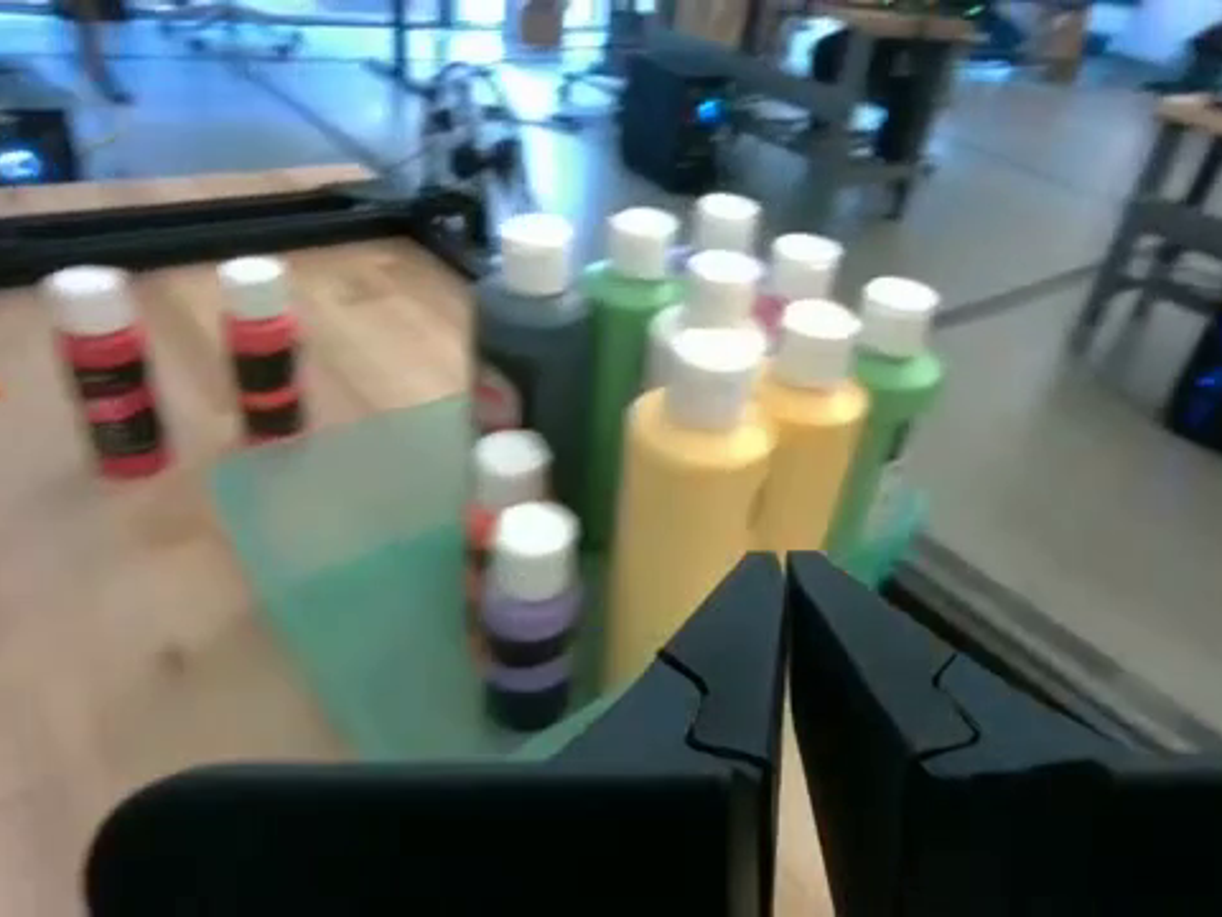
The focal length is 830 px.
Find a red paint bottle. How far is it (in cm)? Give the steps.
Position in the image: (100, 340)
Endpoints: (79, 267), (142, 474)
Span in the image = √((142 - 79)² + (474 - 267)²) = 216 px
Real span ≈ 10.1 cm
Depth = focal length × real span / span in the image = 830 × 10.1 / 216 = 38.8 cm
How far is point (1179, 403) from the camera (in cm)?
250.0
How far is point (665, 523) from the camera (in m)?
0.27
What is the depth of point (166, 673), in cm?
31.9
